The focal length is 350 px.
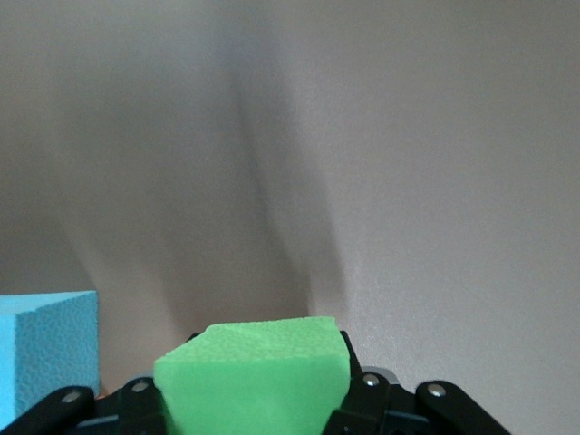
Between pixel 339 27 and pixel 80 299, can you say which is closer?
pixel 80 299

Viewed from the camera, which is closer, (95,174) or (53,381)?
(53,381)

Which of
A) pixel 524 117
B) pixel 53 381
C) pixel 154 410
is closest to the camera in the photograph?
pixel 154 410

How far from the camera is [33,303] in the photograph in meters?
0.171

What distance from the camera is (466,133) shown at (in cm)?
20.4

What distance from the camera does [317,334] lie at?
0.131 m

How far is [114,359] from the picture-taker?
19.6 cm

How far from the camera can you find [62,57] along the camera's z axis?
8.07 inches

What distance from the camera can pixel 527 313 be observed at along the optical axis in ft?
0.651

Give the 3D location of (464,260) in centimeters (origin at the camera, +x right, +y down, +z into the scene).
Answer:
(9.9, 2.4, 20.0)

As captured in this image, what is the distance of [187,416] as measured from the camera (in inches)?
4.00

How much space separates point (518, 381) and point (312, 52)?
0.733 ft

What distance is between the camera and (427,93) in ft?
0.672

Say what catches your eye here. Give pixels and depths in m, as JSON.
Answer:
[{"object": "green block", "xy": [254, 376], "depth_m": 0.101}, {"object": "light blue block", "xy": [47, 349], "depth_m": 0.159}]

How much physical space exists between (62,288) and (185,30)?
166 millimetres

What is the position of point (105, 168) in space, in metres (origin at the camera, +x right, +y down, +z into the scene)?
(-0.108, -0.029, 0.201)

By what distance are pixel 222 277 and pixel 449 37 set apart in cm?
19.4

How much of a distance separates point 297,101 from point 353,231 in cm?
8.2
